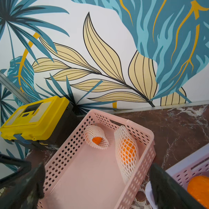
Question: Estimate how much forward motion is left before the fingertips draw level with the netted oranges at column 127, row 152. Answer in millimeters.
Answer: 155

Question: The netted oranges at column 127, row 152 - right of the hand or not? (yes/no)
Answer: Yes

